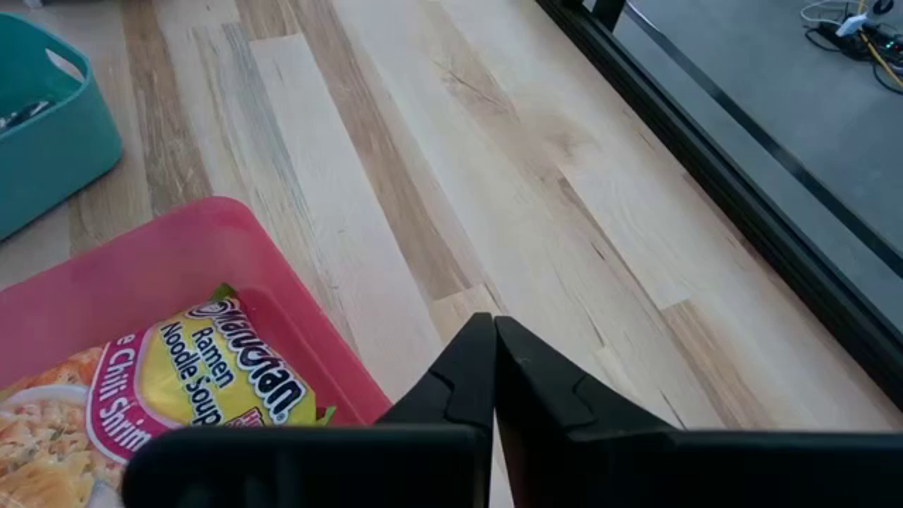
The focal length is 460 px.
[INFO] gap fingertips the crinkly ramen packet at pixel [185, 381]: 5 in.
